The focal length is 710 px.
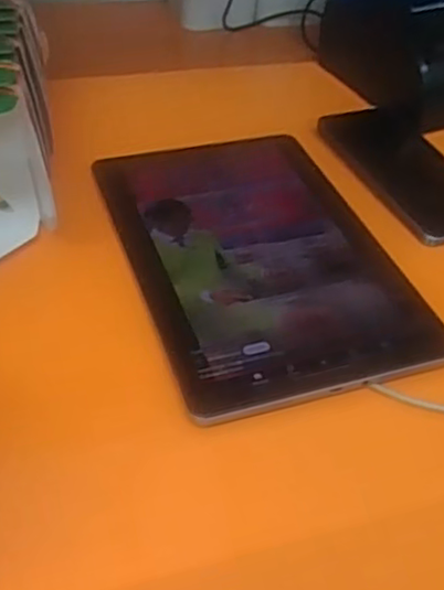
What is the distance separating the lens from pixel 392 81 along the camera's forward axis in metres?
0.601

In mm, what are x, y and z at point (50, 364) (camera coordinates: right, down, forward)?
(-96, 39, 399)

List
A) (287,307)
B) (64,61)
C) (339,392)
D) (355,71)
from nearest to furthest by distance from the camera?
(339,392) → (287,307) → (355,71) → (64,61)

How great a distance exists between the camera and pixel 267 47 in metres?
0.755

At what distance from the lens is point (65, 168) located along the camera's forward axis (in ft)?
1.742

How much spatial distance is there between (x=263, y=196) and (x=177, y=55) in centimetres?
35.4

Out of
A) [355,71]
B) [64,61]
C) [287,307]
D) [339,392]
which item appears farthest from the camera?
[64,61]

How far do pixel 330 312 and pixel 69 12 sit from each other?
0.516m

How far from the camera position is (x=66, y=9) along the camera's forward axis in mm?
769

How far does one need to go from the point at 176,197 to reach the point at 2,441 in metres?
0.218

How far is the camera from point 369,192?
1.755 ft

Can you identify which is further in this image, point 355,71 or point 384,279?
point 355,71

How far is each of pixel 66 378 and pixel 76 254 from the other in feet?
0.332

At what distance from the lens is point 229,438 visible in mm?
365

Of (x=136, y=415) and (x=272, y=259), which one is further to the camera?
(x=272, y=259)

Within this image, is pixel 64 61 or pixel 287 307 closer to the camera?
pixel 287 307

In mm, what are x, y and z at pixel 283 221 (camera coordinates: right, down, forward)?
(42, -50, 486)

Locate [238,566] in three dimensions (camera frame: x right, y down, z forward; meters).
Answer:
(0.007, 0.126, 0.329)

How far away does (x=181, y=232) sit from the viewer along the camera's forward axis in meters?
0.476

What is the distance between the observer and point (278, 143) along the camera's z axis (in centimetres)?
55.9

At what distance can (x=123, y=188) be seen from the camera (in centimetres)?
50.6

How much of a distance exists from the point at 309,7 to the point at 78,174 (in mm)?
329

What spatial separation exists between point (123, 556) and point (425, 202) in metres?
0.398
